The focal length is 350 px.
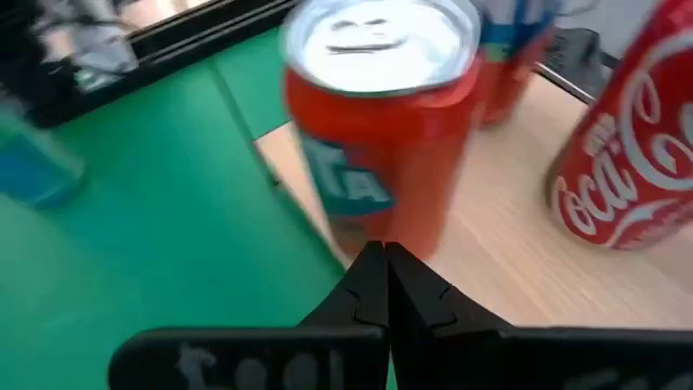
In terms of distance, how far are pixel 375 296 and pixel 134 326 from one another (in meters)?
0.231

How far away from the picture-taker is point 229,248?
25.8 cm

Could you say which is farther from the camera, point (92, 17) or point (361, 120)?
point (92, 17)

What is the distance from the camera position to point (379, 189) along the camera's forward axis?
126 millimetres

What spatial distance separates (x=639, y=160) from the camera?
0.129m

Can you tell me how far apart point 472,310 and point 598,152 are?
11.9 cm

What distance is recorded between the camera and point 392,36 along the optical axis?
11.2 cm

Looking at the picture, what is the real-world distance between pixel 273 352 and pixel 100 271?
0.288 m

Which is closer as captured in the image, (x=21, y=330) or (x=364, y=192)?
(x=364, y=192)

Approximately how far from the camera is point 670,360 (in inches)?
1.31

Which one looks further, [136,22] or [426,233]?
[136,22]

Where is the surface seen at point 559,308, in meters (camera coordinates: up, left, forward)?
(-0.056, -0.105, 0.175)

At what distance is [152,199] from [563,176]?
0.292m

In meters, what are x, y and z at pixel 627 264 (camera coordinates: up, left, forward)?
(-0.036, -0.146, 0.183)

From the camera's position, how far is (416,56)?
106 mm

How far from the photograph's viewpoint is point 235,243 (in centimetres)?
26.0

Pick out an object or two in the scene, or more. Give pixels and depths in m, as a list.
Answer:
- Coca-Cola can (633, 161): 0.131 m
- Fanta can (379, 120): 0.103 m

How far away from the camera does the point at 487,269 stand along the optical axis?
188 millimetres
